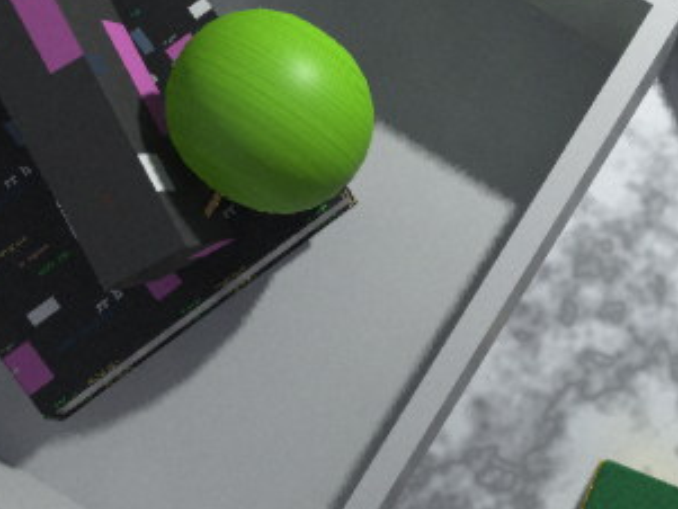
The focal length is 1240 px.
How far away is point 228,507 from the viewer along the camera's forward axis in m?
0.517

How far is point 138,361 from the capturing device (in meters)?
0.530

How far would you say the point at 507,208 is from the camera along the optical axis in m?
0.520

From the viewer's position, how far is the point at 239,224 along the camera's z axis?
0.512m

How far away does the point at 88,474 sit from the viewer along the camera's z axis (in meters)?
0.527

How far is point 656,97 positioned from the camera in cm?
52.2

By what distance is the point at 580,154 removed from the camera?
44.7 centimetres

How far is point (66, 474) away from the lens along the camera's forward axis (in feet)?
1.732
